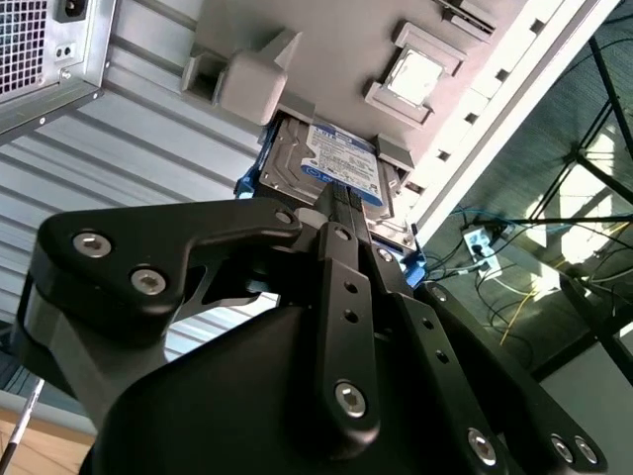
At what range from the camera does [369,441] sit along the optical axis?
0.060 m

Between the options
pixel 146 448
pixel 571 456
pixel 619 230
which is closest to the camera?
pixel 146 448

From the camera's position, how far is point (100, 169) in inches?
15.24

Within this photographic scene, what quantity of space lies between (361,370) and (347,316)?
1.7cm

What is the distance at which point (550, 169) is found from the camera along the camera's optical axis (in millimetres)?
1210

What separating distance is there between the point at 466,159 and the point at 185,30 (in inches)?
10.56

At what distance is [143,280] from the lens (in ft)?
0.235

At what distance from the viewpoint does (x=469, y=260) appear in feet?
4.629

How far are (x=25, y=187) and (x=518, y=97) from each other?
1.592ft

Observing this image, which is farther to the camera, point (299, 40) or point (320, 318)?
point (299, 40)

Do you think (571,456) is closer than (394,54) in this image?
Yes

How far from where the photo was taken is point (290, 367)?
7.5 cm

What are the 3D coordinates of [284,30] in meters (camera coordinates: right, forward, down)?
(-0.024, 0.296, -0.157)

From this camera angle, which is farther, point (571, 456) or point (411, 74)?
point (411, 74)

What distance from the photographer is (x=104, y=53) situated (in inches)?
12.47

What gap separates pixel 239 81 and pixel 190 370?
16.3 centimetres

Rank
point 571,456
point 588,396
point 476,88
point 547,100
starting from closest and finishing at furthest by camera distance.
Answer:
point 571,456
point 476,88
point 547,100
point 588,396

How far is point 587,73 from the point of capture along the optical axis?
1057mm

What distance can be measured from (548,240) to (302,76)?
4.298 feet

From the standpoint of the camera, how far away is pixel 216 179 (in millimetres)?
387

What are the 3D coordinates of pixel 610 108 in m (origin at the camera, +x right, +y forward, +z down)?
(0.769, 1.007, -0.331)

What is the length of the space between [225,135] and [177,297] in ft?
1.025

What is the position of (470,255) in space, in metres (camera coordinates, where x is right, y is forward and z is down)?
(0.556, 1.399, 0.072)
